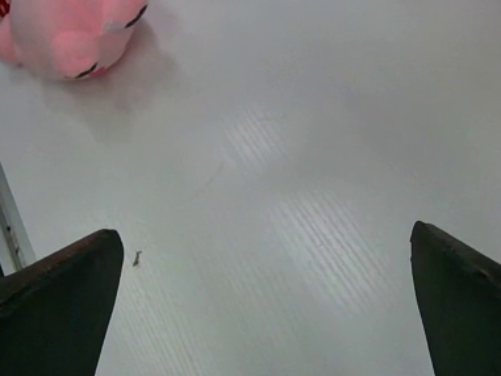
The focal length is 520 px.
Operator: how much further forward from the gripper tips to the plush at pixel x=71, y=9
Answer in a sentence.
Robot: The fingertips would come level with the plush at pixel x=71, y=9 after a forward move of 26.8 cm.
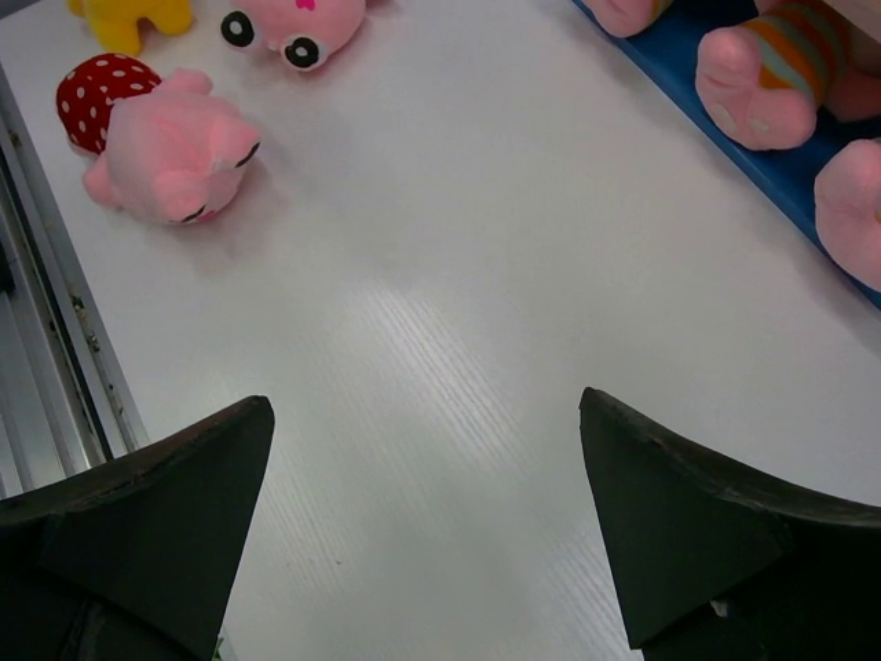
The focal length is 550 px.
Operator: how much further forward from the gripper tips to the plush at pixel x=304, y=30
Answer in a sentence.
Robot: The fingertips would come level with the plush at pixel x=304, y=30 after a forward move of 41.1 cm.
